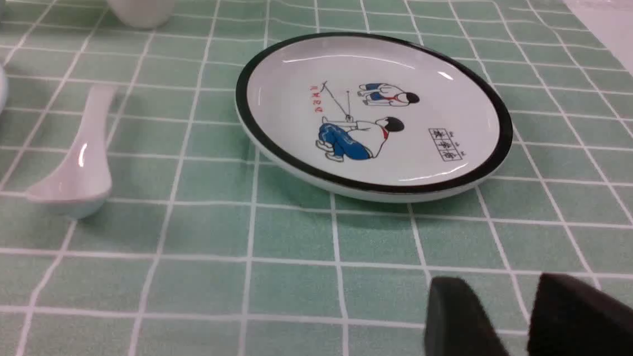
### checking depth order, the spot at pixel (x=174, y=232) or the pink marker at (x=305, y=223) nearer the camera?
no pink marker visible

### Let me know the depth of the round white ceramic plate at (x=371, y=116). (Unit: m) Just the number.
0.371

### Need the closer of the spot at pixel (x=69, y=323) and the spot at pixel (x=488, y=57) to the camera.
spot at pixel (x=69, y=323)

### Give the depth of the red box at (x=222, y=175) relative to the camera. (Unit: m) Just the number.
no red box in view

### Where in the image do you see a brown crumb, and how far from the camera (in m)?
no brown crumb in view

